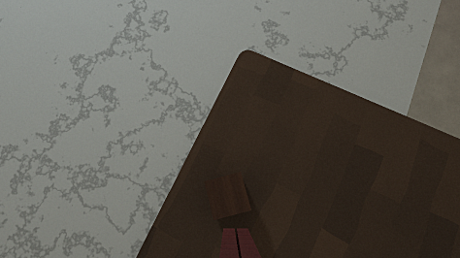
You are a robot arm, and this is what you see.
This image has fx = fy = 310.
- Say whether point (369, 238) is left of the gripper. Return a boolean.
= false
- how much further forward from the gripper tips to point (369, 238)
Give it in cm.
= 17.7
